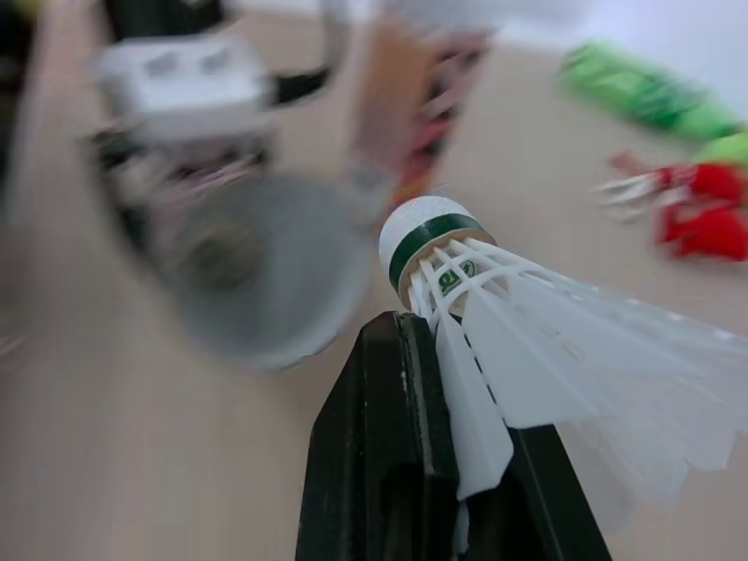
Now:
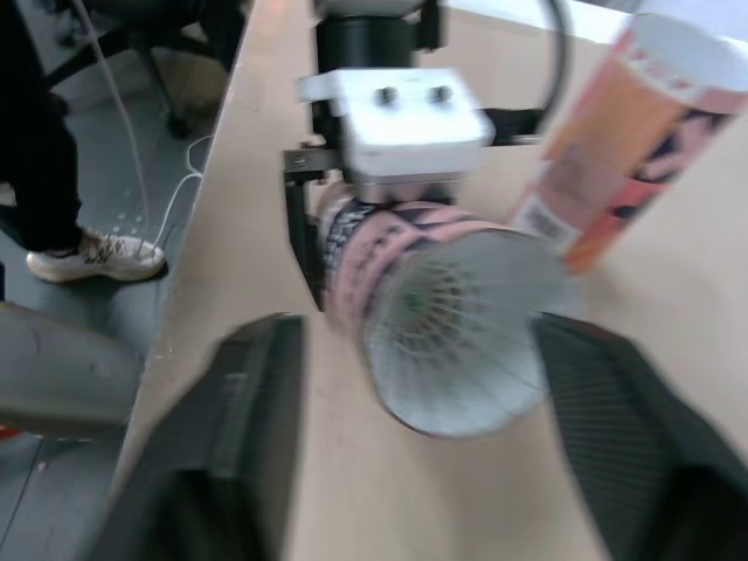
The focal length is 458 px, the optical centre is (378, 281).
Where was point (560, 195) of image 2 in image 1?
[371, 148]
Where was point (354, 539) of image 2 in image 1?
[232, 489]
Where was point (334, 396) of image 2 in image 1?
[193, 369]
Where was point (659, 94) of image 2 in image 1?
[417, 40]
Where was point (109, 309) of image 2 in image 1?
out of view
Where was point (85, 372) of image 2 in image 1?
out of view
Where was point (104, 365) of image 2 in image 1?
out of view
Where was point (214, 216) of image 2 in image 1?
[37, 230]
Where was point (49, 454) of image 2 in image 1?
out of view
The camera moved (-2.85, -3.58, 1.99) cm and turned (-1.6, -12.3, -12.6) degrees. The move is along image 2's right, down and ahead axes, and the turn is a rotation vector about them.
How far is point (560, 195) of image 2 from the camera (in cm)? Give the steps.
Same point in image 1: (371, 148)
Lens distortion: small
With the camera's turn undone = (371, 148) rotated by (1.6, 12.3, 12.6) degrees = (502, 143)
Shift in x = 502 − 560 = -58 px
Pixels from centre = 502 − 378 = 124 px
Depth = (focal length × move right − pixels from centre × move ahead) / shift = (458 × (-2.85) − 124 × 1.99) / (-58) = (-1305.3 − 246.76) / (-58) = -1552.06 / (-58) = 26.8 cm
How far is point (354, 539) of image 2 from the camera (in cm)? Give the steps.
Same point in image 1: (232, 489)
Lens distortion: small
With the camera's turn undone = (232, 489) rotated by (1.6, 12.3, 12.6) degrees = (298, 440)
Shift in y = 440 − 539 = -99 px
Pixels from centre = 440 − 281 = 159 px
Depth = (focal length × move down − pixels from centre × move ahead) / shift = (458 × (-3.58) − 159 × 1.99) / (-99) = (-1639.64 − 316.41) / (-99) = -1956.05 / (-99) = 19.8 cm
